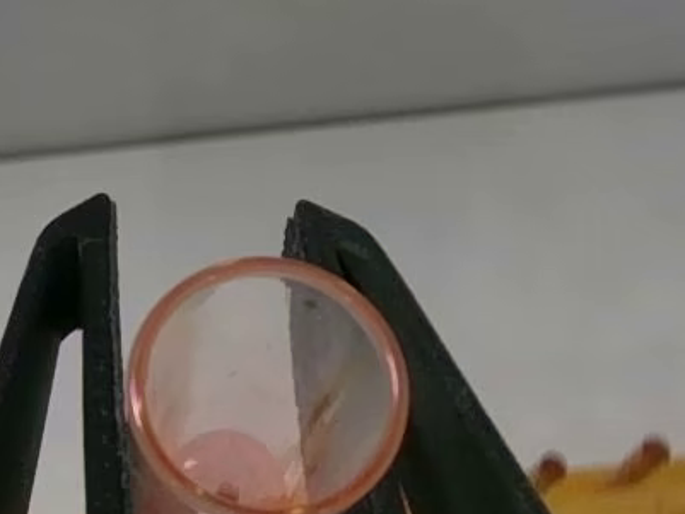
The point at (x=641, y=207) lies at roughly 46.0 centimetres from the camera.
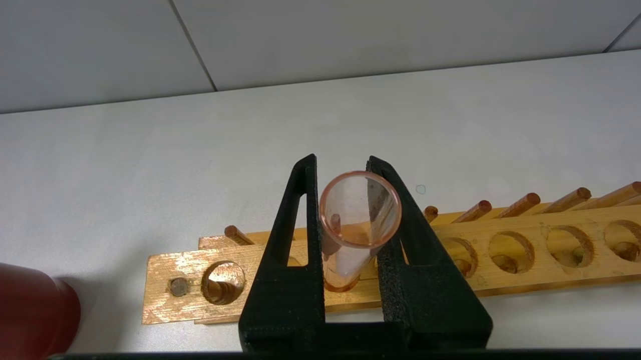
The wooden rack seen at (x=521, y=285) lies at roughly 16.0 centimetres from the camera.
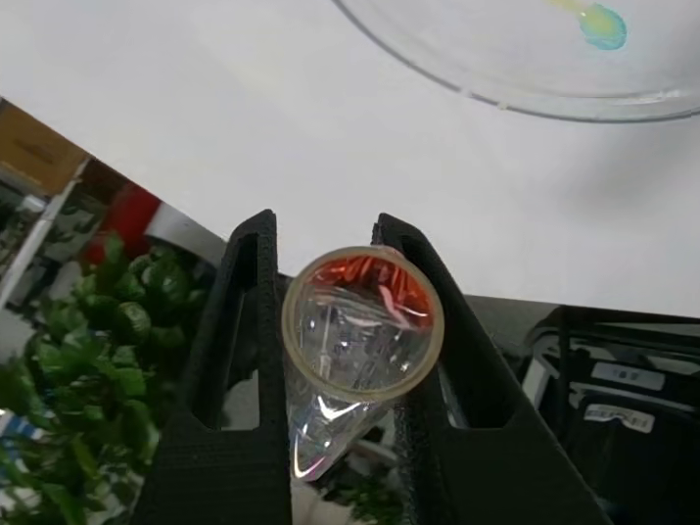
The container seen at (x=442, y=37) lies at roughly 13.7 centimetres from the camera.
